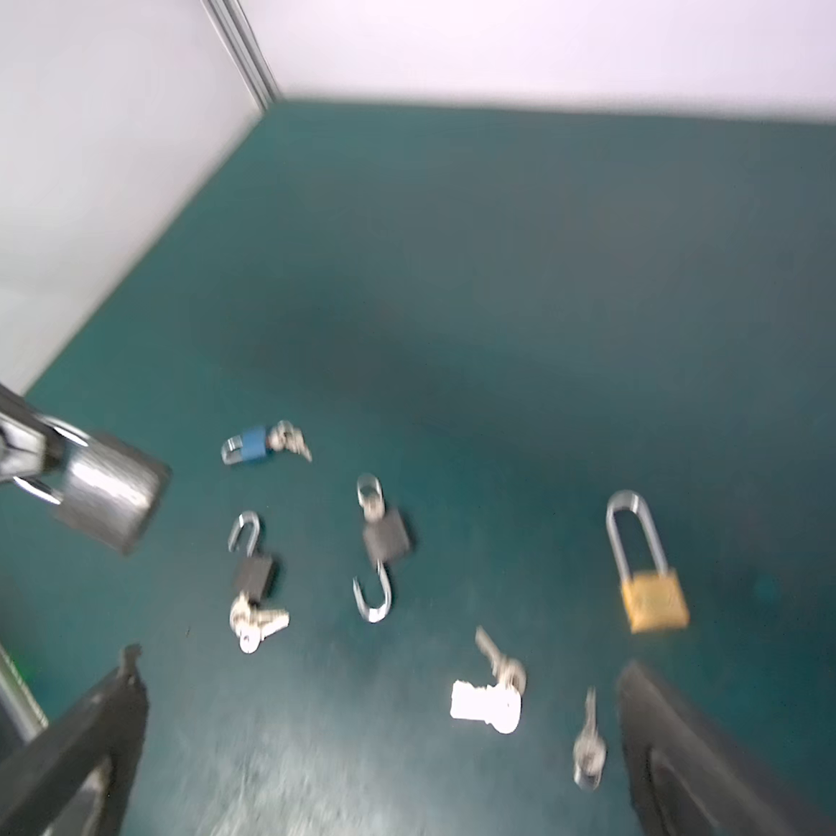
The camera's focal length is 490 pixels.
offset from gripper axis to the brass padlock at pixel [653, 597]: Right 15.6 cm; down 12.4 cm.
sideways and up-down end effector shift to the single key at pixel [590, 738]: Right 11.4 cm; down 18.0 cm.
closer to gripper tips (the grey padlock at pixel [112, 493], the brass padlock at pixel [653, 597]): The grey padlock.
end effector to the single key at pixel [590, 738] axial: 10.0 cm.
